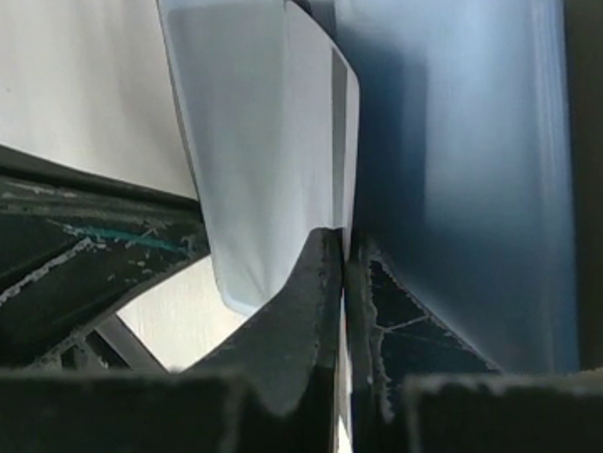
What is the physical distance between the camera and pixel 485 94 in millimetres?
115

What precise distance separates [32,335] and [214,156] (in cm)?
7.5

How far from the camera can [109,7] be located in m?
0.24

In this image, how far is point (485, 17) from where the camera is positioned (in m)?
0.11

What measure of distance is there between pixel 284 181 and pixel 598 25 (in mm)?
94

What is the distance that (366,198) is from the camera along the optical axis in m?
0.15

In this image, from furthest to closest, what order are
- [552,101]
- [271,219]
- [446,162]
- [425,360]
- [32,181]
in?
[32,181] → [271,219] → [446,162] → [552,101] → [425,360]

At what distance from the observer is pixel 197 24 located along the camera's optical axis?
0.591 ft

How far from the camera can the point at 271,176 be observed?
7.25 inches

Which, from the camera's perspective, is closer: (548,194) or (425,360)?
(425,360)

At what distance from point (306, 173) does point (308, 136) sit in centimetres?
1.1

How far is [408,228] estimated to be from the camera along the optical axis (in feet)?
0.46

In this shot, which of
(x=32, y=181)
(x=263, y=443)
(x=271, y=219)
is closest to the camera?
(x=263, y=443)

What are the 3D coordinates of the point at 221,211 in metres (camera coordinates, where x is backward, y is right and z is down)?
(-0.204, -0.022, -0.005)

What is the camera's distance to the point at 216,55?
181 mm

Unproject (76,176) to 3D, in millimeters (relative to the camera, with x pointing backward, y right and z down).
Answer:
(-215, -65, -15)

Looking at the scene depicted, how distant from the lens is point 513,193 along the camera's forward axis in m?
0.12

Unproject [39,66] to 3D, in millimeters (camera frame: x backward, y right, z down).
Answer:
(-320, -115, -71)

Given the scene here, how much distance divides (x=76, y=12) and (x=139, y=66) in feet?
0.16

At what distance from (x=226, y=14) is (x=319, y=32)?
0.04 m

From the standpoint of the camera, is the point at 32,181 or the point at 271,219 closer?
the point at 271,219

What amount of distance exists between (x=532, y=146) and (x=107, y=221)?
0.436ft

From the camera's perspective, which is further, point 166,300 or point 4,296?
point 166,300
